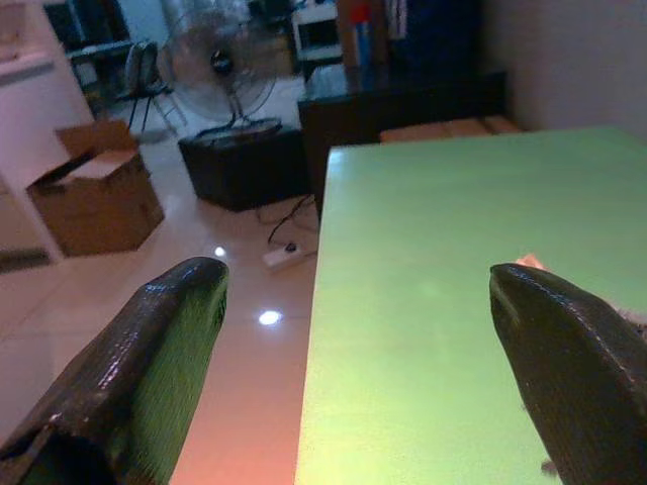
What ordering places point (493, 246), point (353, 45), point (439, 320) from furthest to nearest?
point (353, 45) → point (493, 246) → point (439, 320)

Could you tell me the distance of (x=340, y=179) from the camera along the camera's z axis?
59.9cm

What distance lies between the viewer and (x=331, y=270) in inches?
16.77

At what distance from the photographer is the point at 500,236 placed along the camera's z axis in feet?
1.43

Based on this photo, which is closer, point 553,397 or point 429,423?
point 553,397

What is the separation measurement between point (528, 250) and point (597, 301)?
371mm

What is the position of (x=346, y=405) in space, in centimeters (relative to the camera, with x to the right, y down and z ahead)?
(1.3, 11.7, 29.7)

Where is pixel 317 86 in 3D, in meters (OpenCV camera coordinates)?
(-0.027, -0.440, 1.136)

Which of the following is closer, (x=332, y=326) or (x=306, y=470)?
(x=306, y=470)

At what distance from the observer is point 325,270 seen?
1.401 feet

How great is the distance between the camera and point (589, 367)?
0.216ft

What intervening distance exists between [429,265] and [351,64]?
104.6 cm

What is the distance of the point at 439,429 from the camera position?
0.27 meters

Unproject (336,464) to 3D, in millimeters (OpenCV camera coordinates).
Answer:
(5, 142, 264)

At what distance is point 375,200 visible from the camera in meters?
0.53

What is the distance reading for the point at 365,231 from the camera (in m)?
0.48

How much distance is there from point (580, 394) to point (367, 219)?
43.2cm

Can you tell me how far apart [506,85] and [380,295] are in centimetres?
81.9

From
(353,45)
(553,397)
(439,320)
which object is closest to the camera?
(553,397)

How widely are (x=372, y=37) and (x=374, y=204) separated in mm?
906

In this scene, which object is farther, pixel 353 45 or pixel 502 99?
pixel 353 45

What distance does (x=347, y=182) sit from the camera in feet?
1.94

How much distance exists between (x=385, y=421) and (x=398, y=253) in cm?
19.4
